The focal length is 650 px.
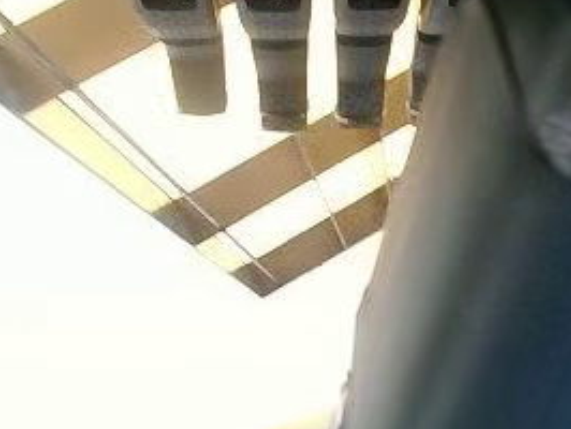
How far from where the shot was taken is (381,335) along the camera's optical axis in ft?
0.24

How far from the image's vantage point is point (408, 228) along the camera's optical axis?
6.8 centimetres

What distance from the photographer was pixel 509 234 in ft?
0.19

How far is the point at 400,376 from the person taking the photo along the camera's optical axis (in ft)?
0.24

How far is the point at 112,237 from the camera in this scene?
892 mm

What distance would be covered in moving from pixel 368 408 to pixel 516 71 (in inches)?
1.70

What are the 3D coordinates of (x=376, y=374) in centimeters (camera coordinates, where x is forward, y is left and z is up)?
(7.5, -1.0, -1.8)

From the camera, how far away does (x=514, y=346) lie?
0.204ft

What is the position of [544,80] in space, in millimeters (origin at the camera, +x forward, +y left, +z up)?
(52, -21, 11)

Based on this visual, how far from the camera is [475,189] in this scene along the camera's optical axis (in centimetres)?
5.9

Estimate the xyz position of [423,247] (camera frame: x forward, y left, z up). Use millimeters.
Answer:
(66, -14, -3)

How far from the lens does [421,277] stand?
66 millimetres

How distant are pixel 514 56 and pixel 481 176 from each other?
11 mm

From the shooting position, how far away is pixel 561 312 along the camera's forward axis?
0.06 m
